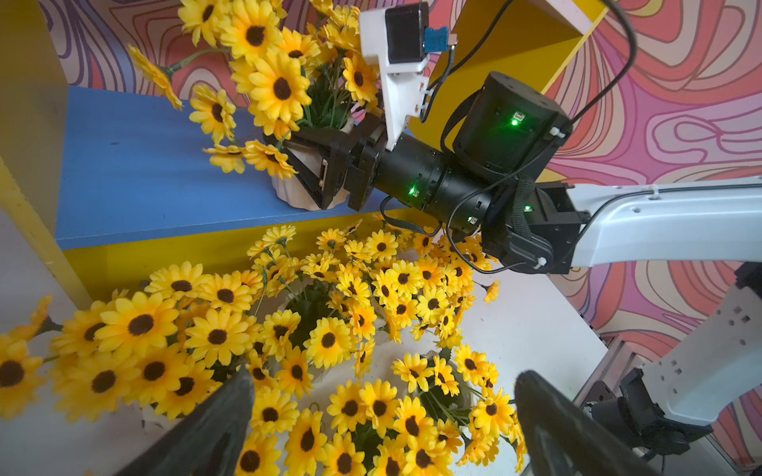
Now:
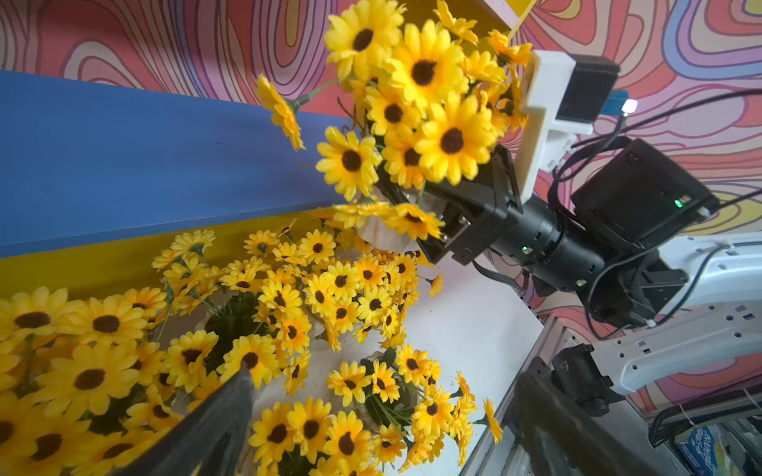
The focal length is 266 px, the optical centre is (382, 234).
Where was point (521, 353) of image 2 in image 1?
[582, 375]
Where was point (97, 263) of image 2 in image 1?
[210, 248]
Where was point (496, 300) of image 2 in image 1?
[554, 314]
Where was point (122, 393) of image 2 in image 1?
[239, 351]
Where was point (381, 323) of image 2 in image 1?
[438, 322]
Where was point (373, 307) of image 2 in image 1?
[431, 306]
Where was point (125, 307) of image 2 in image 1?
[236, 284]
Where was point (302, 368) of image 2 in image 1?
[367, 355]
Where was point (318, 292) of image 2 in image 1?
[384, 286]
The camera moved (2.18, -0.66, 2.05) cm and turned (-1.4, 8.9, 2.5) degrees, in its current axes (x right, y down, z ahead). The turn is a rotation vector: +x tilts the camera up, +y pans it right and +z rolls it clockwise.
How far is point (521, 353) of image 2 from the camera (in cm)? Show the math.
Same point in image 1: (582, 375)
Lens distortion: small, but non-square pixels can throw off triangulation
Estimated depth: about 57.3 cm
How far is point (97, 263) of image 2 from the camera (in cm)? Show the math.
Same point in image 1: (210, 248)
Lens distortion: small
Without the rotation = (210, 248) rotated by (1.4, -8.9, -2.5) degrees = (145, 252)
Parallax in x = 145 - 97 = 48 px
Pixels from centre = 145 - 382 = -237 px
Depth = (focal length * move right - pixels from centre * move ahead) / parallax = (266 * 2.18 - (-237) * 2.05) / 48 = (579.88 - (-485.85)) / 48 = 1065.73 / 48 = 22.2 cm
